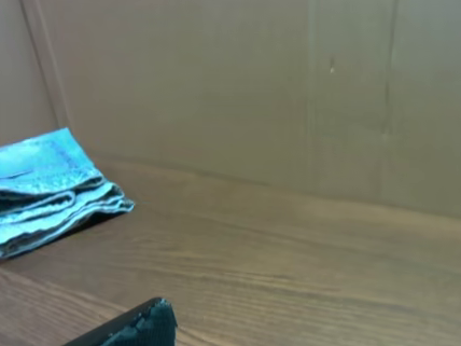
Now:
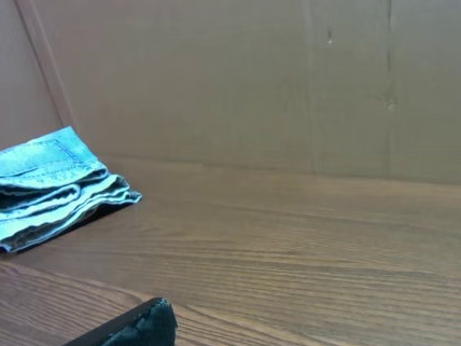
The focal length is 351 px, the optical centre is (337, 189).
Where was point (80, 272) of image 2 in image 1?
[72, 283]
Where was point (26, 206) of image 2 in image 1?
[20, 211]
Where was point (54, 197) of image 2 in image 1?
[49, 204]
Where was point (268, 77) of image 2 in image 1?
[269, 97]
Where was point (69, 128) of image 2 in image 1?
[66, 130]
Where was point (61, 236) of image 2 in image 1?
[54, 243]
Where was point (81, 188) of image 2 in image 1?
[76, 195]
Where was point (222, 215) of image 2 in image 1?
[215, 231]
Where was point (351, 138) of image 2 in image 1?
[345, 162]
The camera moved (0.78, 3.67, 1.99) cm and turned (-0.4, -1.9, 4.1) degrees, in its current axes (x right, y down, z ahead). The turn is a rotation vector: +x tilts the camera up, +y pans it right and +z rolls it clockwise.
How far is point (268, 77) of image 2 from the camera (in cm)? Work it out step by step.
In image 1: (269, 97)
Lens distortion: small
Corrected for the turn = (269, 97) rotated by (0.4, 1.9, -4.1) degrees = (274, 100)
Shift in y = 100 − 77 = 23 px
Pixels from centre = 100 − 189 = -89 px
Depth = (focal length × move down − pixels from centre × move ahead) / shift = (351 × 3.67 − (-89) × 1.99) / 23 = (1288.17 − (-177.11)) / 23 = 1465.28 / 23 = 63.7 cm
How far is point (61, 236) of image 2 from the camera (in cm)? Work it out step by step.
In image 1: (54, 243)
Lens distortion: small
Corrected for the turn = (54, 243) rotated by (0.4, 1.9, -4.1) degrees = (77, 258)
Shift in y = 258 − 236 = 22 px
Pixels from centre = 258 − 189 = 69 px
Depth = (focal length × move down − pixels from centre × move ahead) / shift = (351 × 3.67 − 69 × 1.99) / 22 = (1288.17 − 137.31) / 22 = 1150.86 / 22 = 52.3 cm
